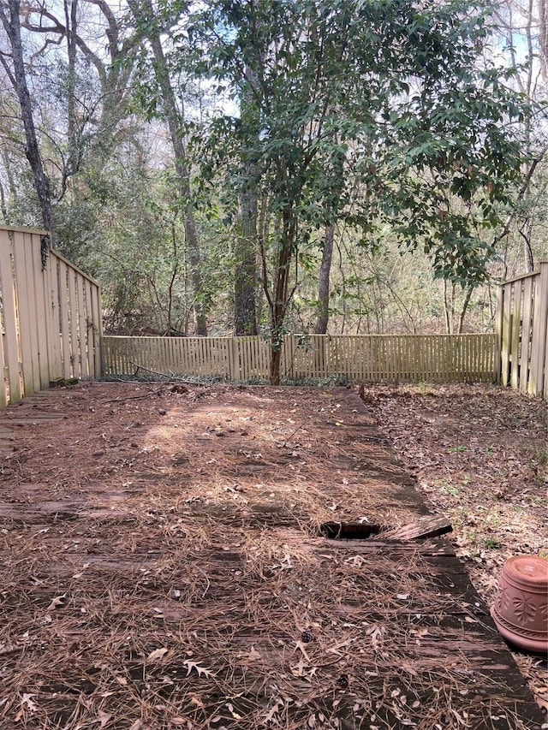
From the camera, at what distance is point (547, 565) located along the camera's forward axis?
1850 mm

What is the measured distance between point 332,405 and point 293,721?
354 cm

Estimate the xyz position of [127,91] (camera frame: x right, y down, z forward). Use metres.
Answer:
(-3.01, -5.60, 10.09)

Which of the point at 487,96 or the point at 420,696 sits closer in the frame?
the point at 420,696

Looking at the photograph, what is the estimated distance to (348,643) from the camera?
1458 millimetres

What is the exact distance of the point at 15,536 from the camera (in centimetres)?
210

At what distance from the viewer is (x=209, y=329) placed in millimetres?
12836

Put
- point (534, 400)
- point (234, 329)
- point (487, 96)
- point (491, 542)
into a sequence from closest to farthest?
point (491, 542) < point (487, 96) < point (534, 400) < point (234, 329)

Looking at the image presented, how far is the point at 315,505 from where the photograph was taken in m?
2.38

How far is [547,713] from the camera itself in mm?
1352

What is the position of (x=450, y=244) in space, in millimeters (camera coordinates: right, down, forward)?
(1903, -1299, 5297)

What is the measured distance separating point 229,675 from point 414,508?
133 centimetres

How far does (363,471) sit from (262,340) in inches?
228

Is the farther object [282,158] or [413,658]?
[282,158]

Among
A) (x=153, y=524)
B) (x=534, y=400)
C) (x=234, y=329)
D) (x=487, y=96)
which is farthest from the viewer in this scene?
(x=234, y=329)

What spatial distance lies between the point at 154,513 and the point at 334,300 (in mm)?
10009

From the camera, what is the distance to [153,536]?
2078 millimetres

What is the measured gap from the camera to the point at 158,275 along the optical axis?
1063 cm

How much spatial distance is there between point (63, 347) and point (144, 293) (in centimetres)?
513

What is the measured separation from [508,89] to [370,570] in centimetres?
557

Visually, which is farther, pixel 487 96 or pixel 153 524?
pixel 487 96

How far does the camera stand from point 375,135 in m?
4.95

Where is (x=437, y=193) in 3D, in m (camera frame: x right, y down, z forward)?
(1.89, -1.99, 5.71)
